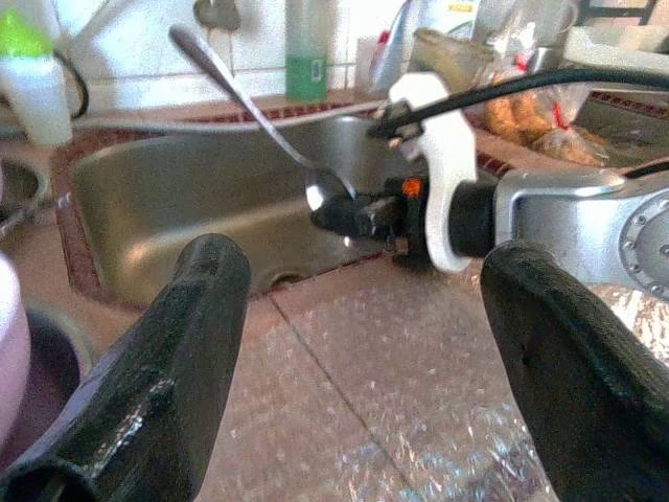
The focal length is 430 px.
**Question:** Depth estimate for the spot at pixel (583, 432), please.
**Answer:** 6.5cm

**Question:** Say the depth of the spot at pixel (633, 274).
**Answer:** 20.0cm

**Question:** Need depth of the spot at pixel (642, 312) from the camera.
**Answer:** 26.9cm

